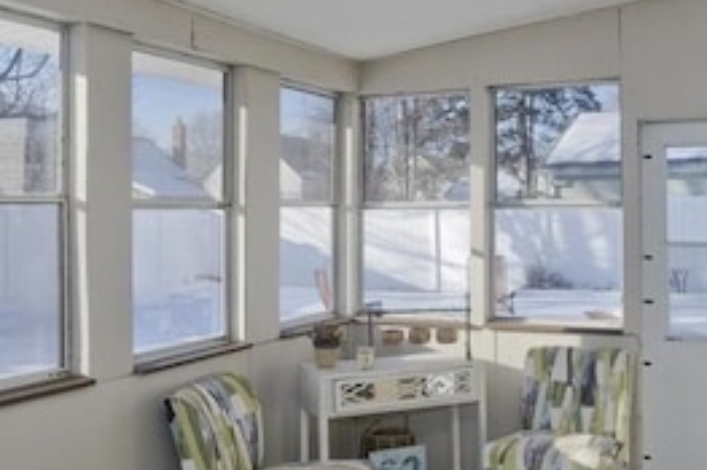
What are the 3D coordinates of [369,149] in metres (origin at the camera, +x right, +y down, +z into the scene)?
(0.10, -0.49, 5.20)

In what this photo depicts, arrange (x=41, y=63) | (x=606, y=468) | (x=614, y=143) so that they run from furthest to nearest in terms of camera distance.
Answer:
(x=614, y=143)
(x=606, y=468)
(x=41, y=63)

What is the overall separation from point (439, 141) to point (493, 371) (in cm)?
129

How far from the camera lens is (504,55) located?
476cm

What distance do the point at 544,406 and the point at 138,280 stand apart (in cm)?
201

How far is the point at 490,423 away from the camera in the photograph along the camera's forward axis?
4735mm

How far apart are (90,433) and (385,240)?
229 centimetres

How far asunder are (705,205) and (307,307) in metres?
2.09

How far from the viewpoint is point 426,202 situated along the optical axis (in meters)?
5.03

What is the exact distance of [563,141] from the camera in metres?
4.72

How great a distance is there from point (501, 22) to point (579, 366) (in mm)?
1767

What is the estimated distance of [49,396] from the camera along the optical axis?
308 centimetres

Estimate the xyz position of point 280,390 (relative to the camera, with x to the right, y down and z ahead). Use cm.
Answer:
(-35, 76, 444)

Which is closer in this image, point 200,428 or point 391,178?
point 200,428

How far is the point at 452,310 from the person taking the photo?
495cm

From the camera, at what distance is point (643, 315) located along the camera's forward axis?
4443 mm

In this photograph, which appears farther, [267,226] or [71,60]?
[267,226]

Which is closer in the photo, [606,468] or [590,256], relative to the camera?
[606,468]

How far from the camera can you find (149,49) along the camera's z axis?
3.69m

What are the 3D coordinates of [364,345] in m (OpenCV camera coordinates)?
(0.06, 0.58, 4.83)

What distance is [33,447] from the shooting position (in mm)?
3024

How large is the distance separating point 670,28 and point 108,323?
2.97 metres

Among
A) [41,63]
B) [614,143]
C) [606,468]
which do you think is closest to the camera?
[41,63]
